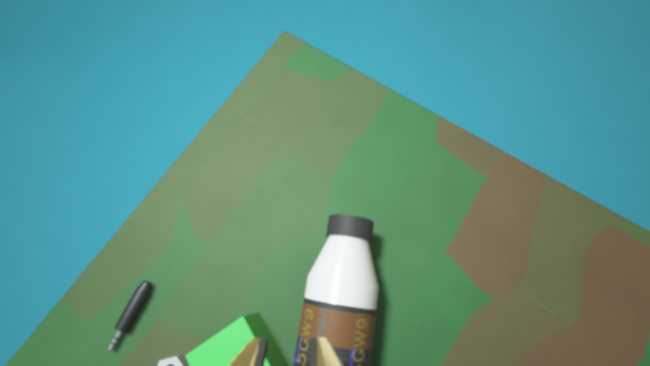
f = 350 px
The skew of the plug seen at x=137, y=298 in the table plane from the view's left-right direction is 66°.
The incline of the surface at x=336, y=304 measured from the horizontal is 4°.
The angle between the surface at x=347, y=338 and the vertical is 71°.
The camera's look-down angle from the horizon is 73°.
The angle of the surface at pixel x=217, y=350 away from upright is 90°.
